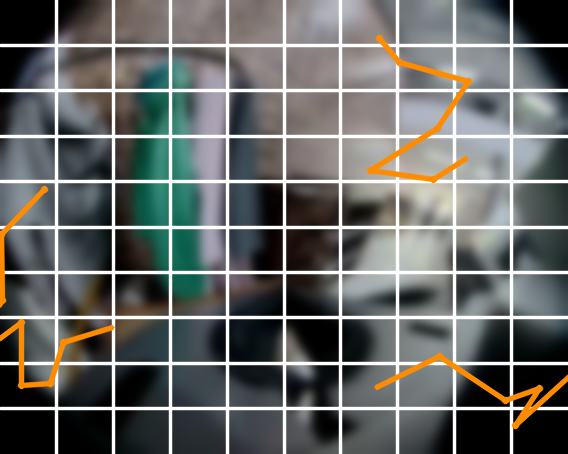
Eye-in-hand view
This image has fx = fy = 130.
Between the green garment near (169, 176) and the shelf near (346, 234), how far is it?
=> 96.5 centimetres
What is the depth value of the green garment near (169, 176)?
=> 24.5 centimetres
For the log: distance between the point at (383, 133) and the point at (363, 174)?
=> 94.7 centimetres
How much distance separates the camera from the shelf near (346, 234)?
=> 88.6 centimetres
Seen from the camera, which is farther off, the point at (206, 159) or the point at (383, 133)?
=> the point at (383, 133)
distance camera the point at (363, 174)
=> 172.9 centimetres
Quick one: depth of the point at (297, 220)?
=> 51.6 centimetres
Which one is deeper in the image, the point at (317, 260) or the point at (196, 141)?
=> the point at (317, 260)
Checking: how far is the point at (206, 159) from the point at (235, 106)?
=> 16.1 centimetres
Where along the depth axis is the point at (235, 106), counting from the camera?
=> 26.5 centimetres
